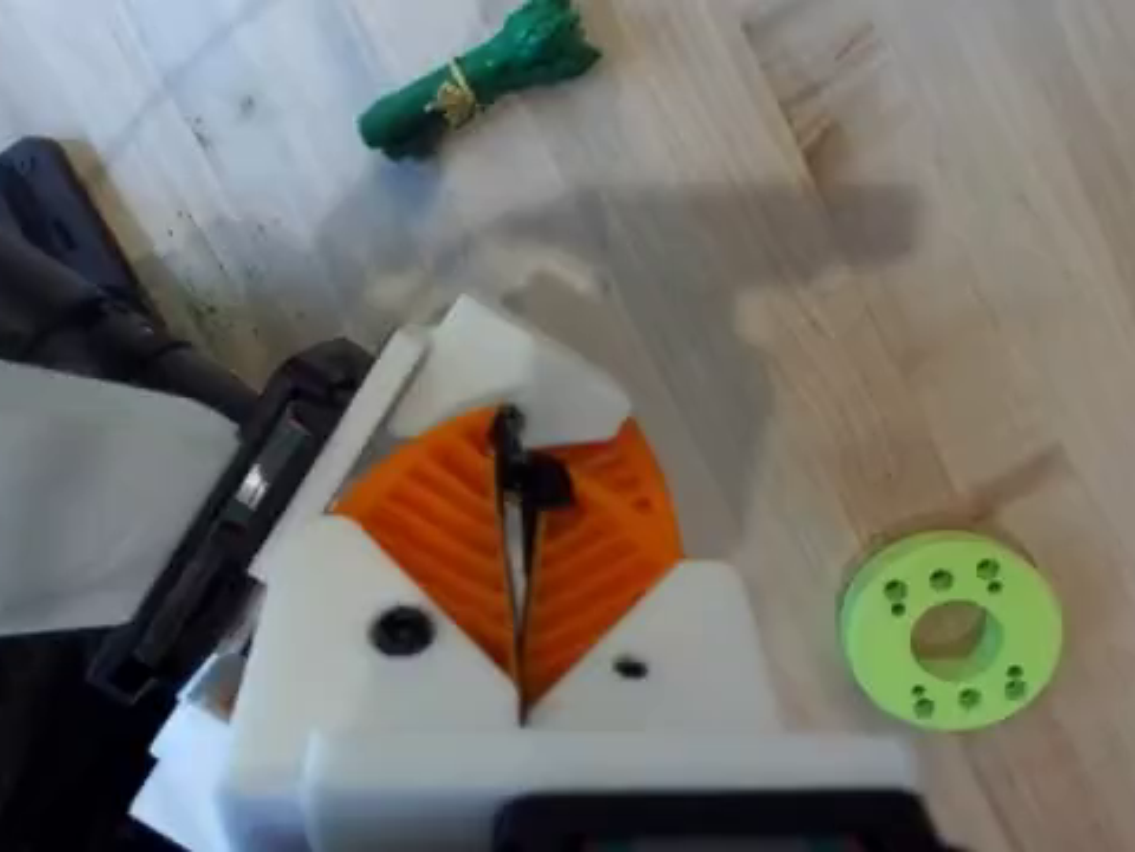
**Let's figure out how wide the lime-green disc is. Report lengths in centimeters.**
About 8.8 cm

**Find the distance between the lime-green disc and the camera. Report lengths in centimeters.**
About 37.7 cm

